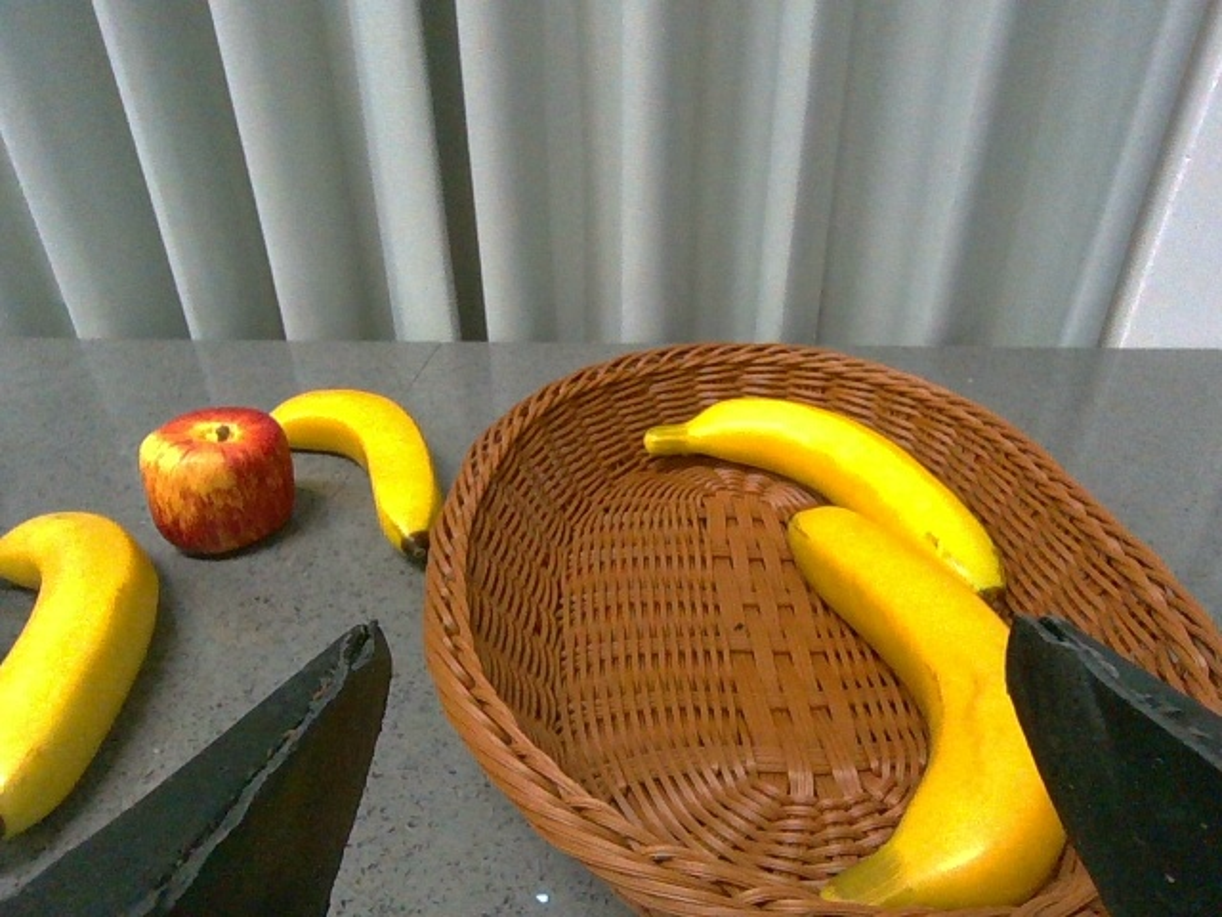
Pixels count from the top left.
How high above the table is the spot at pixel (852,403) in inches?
2.0
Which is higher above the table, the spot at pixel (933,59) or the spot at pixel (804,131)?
spot at pixel (933,59)
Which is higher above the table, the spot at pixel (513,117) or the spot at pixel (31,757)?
spot at pixel (513,117)
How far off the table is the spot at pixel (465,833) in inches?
0.0
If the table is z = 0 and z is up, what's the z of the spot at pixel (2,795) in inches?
1.0
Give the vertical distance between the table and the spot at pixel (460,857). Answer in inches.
0.0
